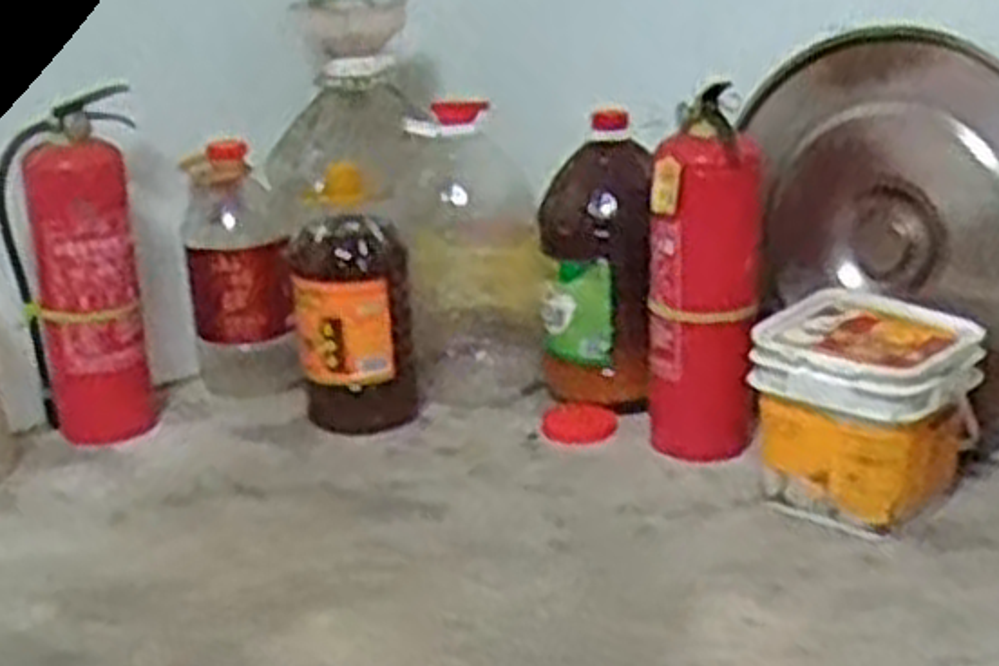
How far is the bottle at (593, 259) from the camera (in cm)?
181.7
